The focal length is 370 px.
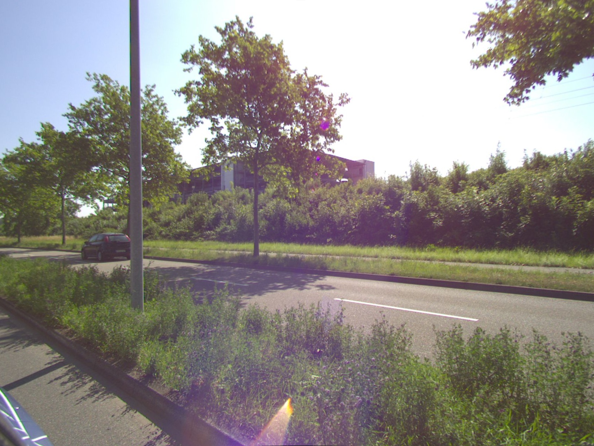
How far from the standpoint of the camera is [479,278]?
914cm

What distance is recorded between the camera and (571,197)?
1735 centimetres

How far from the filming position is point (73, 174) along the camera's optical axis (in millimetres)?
25331

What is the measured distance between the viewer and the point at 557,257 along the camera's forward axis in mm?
13961

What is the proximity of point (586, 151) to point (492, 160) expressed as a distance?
5.64m

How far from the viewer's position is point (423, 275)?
10044 millimetres

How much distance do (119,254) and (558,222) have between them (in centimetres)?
2211

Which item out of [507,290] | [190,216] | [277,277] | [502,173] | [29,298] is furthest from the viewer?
[190,216]

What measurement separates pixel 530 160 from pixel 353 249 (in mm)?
14021

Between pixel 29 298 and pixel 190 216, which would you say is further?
pixel 190 216

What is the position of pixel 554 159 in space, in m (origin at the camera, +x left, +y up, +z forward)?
(-17.53, 4.21, 24.97)

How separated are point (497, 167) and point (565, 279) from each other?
19660 millimetres

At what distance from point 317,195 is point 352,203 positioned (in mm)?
4254

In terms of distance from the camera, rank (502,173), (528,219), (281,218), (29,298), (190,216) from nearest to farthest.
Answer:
(29,298) → (528,219) → (502,173) → (281,218) → (190,216)

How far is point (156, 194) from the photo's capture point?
27858mm

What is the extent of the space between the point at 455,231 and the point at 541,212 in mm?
4348

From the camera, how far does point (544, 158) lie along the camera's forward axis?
83.3 ft

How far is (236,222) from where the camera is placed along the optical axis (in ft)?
126

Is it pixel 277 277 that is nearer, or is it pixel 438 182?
pixel 277 277

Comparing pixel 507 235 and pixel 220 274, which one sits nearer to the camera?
pixel 220 274

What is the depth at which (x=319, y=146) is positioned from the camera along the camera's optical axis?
1794 cm

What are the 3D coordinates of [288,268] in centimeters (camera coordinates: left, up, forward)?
(32, -160, 1332)

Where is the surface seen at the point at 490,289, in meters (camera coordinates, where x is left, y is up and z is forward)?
(-4.54, -1.51, 8.63)
